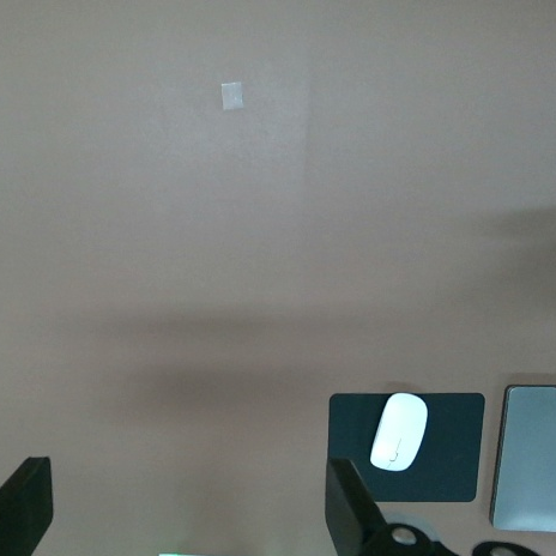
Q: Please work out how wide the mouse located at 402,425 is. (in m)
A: approximately 0.058 m
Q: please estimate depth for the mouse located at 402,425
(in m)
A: approximately 0.611 m
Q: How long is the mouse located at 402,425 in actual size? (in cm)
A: approximately 10.9 cm
